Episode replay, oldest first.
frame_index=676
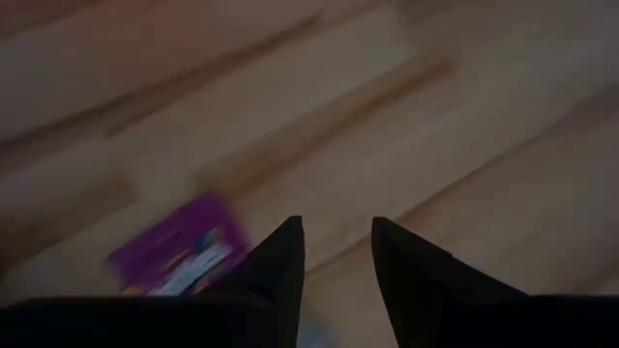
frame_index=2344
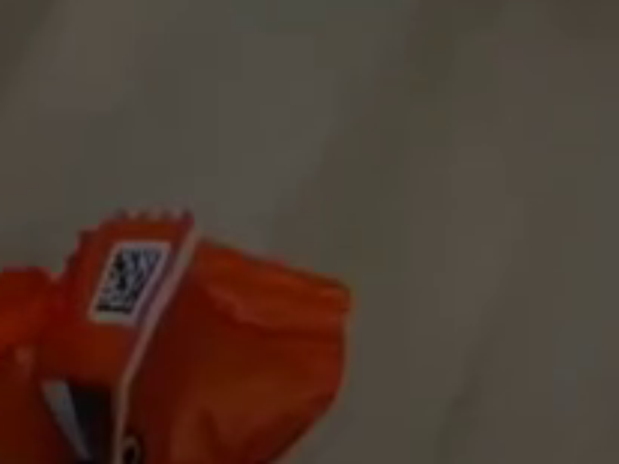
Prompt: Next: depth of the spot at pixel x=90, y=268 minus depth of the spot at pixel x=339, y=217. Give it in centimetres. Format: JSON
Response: {"answer_cm": -6.9}

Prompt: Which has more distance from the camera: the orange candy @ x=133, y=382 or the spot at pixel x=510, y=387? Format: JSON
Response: {"answer": "spot at pixel x=510, y=387"}

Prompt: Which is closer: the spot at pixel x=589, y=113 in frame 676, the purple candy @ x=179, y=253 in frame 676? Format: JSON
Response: {"answer": "purple candy @ x=179, y=253 in frame 676"}

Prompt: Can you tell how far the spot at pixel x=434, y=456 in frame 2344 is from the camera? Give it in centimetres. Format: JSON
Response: {"answer_cm": 17.6}

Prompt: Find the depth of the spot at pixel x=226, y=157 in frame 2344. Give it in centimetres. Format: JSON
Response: {"answer_cm": 14.8}

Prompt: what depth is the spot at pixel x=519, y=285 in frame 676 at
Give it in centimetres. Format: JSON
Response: {"answer_cm": 24.2}

